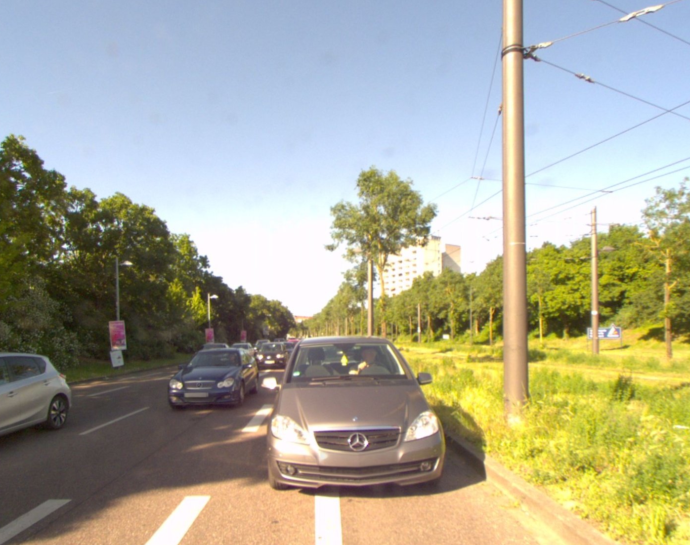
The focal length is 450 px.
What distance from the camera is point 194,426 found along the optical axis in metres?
8.48

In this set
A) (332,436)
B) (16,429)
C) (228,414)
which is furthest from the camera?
(228,414)

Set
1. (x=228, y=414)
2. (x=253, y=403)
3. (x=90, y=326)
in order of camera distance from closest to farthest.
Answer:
(x=228, y=414) < (x=253, y=403) < (x=90, y=326)

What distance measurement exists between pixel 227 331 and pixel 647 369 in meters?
59.1

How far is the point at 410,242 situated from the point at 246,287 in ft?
198

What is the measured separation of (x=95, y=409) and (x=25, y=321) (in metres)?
14.4

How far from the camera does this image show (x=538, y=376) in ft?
36.0

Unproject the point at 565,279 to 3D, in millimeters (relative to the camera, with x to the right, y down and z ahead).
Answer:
(24133, 1133, 53415)

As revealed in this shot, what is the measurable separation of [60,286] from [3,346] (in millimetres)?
8466

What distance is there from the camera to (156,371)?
2541cm

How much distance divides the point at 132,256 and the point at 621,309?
4779cm

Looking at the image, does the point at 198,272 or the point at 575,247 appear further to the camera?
the point at 575,247

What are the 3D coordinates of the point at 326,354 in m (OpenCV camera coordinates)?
(-0.27, 1.03, 5.56)

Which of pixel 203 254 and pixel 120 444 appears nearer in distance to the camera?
pixel 120 444

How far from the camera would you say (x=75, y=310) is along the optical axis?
2643 centimetres

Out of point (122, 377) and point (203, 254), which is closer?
point (122, 377)

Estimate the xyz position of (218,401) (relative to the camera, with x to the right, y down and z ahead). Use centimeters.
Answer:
(-286, 287, 948)

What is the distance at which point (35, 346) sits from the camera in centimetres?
1900

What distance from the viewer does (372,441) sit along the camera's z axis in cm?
397

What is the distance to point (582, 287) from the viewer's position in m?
49.8

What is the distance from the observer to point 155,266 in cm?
2890

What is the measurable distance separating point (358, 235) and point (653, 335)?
36717 mm

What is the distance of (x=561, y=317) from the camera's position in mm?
60720
